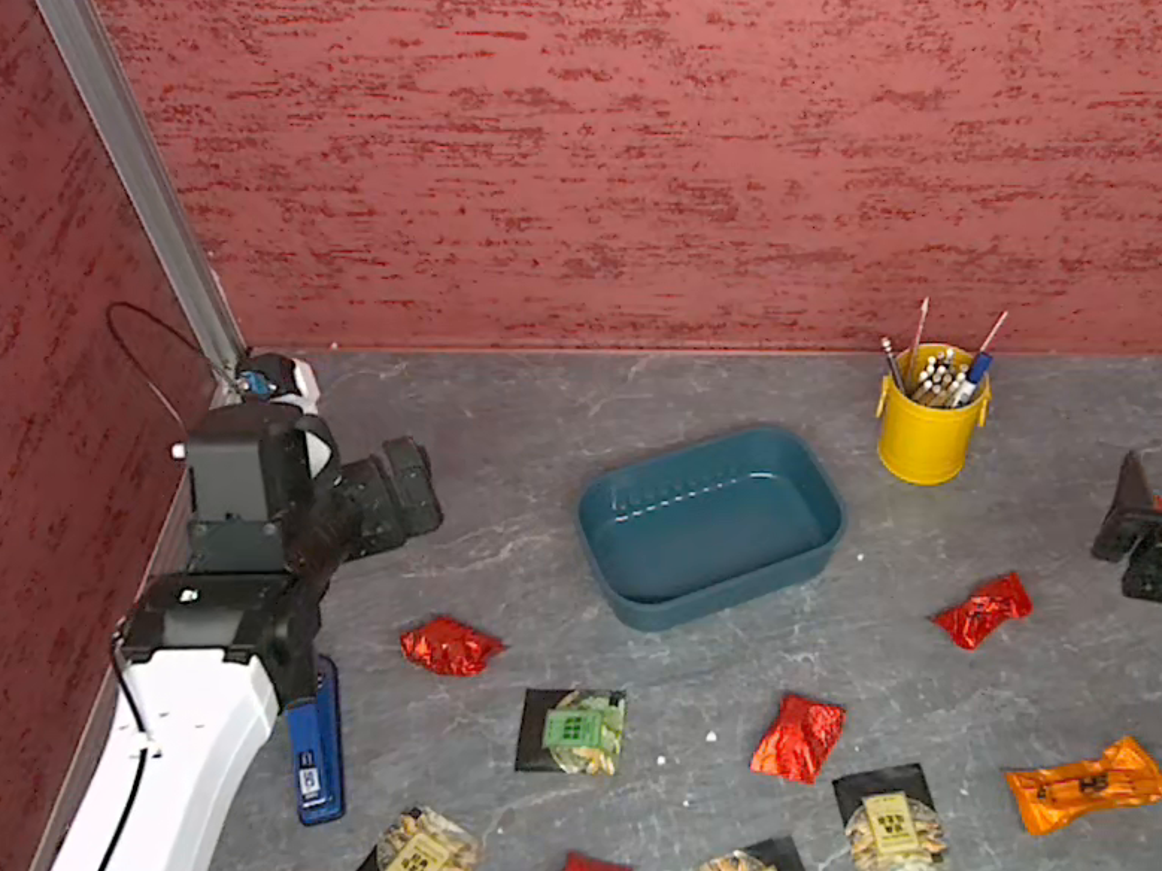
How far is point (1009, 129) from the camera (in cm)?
104.3
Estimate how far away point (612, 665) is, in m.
0.990
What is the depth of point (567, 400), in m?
1.195
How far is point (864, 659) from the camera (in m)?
0.992
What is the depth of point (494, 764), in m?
0.930
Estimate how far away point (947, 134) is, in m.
1.048
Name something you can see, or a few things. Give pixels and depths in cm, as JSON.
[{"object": "orange foil tea bag", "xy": [1043, 798], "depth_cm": 88.3}, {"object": "clear tea bag", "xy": [892, 828], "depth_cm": 88.9}]
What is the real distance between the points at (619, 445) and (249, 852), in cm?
52.0
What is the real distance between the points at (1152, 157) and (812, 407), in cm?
42.4
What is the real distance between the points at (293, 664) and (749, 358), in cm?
74.7
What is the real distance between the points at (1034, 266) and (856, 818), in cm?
63.2
